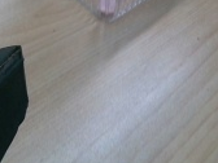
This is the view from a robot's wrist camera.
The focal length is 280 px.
Of the two, the point at x=22, y=17 and the point at x=187, y=98, the farther is the point at x=22, y=17.
distance from the point at x=187, y=98 to the point at x=81, y=21 is roughly 3.9 inches
The depth of the point at x=210, y=67 is 7.8 inches.
